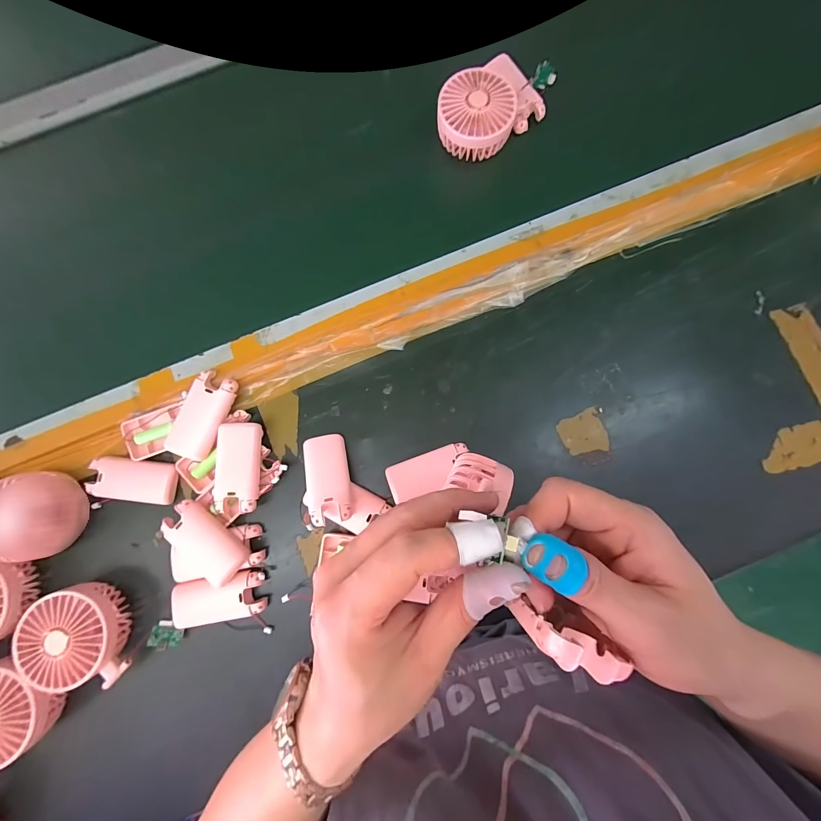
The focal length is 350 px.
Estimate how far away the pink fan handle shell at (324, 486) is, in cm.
36.9
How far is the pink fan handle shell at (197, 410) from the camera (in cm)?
38.2
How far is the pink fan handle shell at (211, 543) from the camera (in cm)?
36.8
